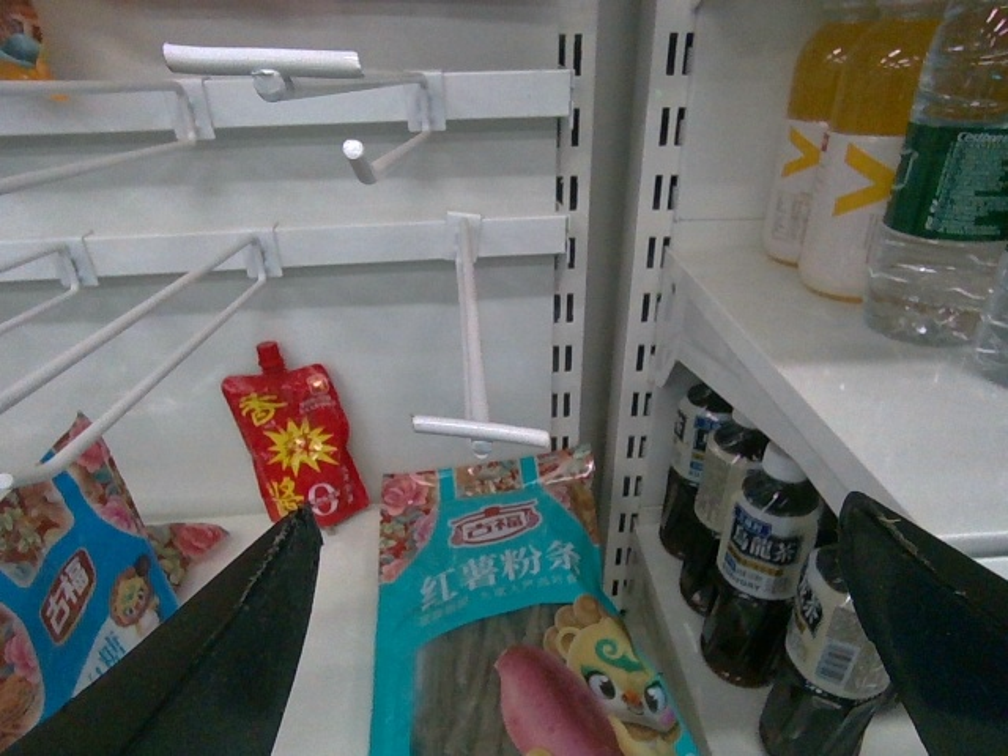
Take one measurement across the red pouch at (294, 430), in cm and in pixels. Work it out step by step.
Actual size ≈ 17.4 cm
Endpoints: (262, 344), (329, 524)
Size in the image = √((329 − 262)² + (524 − 344)²) = 192 px
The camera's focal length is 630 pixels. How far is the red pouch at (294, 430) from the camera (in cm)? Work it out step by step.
Distance from the camera = focal length × actual size / size in the image = 630 × 17.4 / 192 = 57.1 cm
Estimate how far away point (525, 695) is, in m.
0.381
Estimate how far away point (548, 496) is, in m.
0.552
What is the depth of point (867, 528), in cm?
9.2
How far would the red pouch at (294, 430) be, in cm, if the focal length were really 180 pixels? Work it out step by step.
Distance from the camera = focal length × actual size / size in the image = 180 × 17.4 / 192 = 16.3 cm
